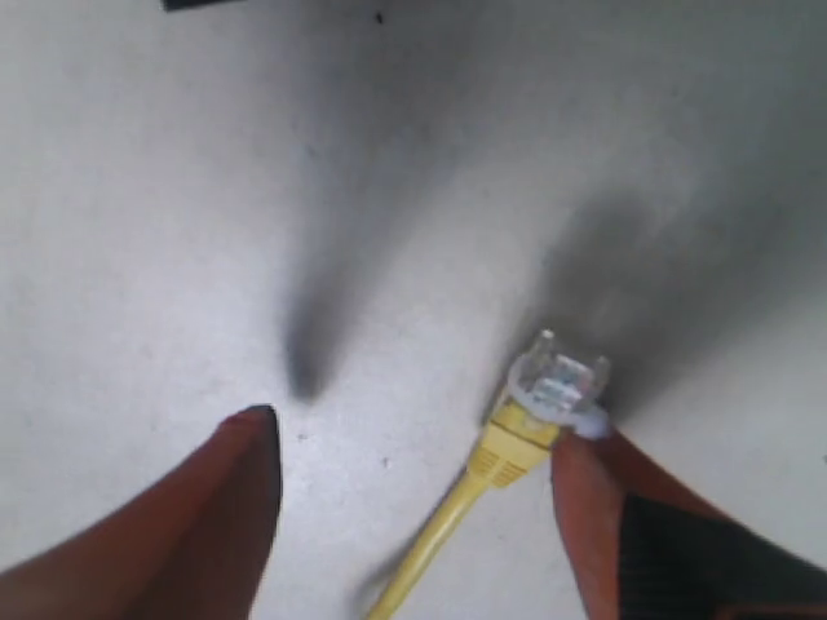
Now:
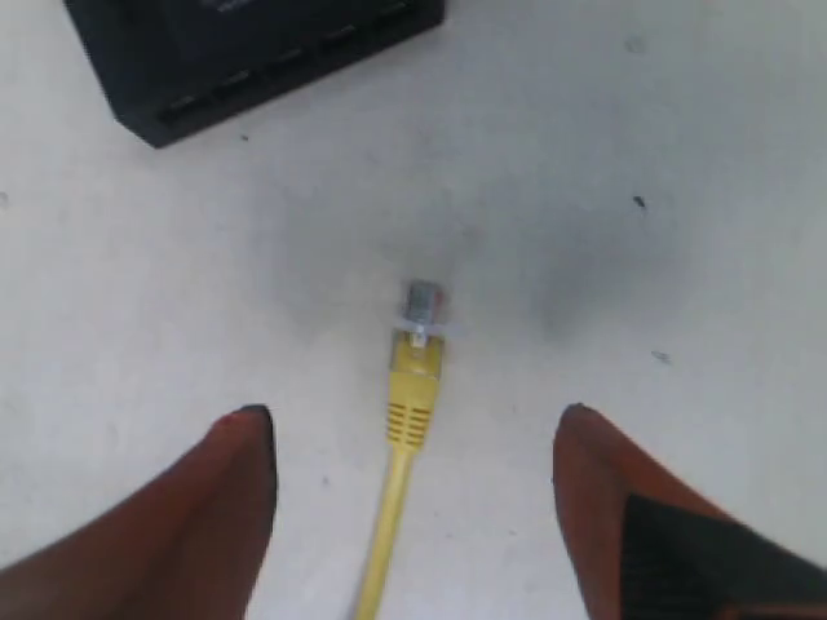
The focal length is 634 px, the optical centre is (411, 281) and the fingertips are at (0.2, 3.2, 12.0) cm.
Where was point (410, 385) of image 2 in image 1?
[512, 446]
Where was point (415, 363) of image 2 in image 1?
[527, 431]
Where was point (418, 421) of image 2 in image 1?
[509, 472]
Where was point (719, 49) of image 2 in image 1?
out of view
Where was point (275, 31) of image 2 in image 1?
out of view
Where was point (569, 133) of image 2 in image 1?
out of view
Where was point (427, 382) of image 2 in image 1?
[533, 451]
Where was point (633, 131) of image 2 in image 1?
out of view
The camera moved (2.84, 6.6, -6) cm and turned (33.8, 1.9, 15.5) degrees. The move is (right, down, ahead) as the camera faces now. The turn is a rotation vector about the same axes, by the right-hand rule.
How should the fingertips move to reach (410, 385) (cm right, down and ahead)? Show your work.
Same point in image 1: (512, 446)
Lens distortion: small
Without the rotation = (512, 446) rotated by (-33.8, -1.9, -15.5) degrees = (651, 929)
Parallax in y = 929 - 385 = 544 px
Pixels from centre = 929 - 281 = 648 px
Depth = (focal length · move down - pixels from centre · move ahead) / parallax = (634 · 6.6 - 648 · (-6)) / 544 = (4184.4 - (-3888)) / 544 = 8072.4 / 544 = 14.8 cm
Right of the camera = (x - centre x) · depth / focal length = (410 - 411) · 14.8 / 634 = 0.0 cm
Down from the camera = (y - centre y) · depth / focal length = (385 - 281) · 14.8 / 634 = 2.4 cm
From the fingertips = (right, down, depth) - fingertips = (0.0, 2.4, 14.8) - (0.2, 3.2, 12.0) = (-0.2, -0.8, 2.8) cm
If I closed now, would that point be between the fingertips? no
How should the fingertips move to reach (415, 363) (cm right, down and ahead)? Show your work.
Same point in image 1: (527, 431)
Lens distortion: small
Without the rotation = (527, 431) rotated by (-33.8, -1.9, -15.5) degrees = (661, 893)
Parallax in y = 893 - 363 = 530 px
Pixels from centre = 893 - 281 = 612 px
Depth = (focal length · move down - pixels from centre · move ahead) / parallax = (634 · 6.6 - 612 · (-6)) / 530 = (4184.4 - (-3672)) / 530 = 7856.4 / 530 = 14.8 cm
Right of the camera = (x - centre x) · depth / focal length = (415 - 411) · 14.8 / 634 = 0.1 cm
Down from the camera = (y - centre y) · depth / focal length = (363 - 281) · 14.8 / 634 = 1.9 cm
From the fingertips = (right, down, depth) - fingertips = (0.1, 1.9, 14.8) - (0.2, 3.2, 12.0) = (-0.1, -1.3, 2.8) cm
If I closed now, would that point be between the fingertips? no
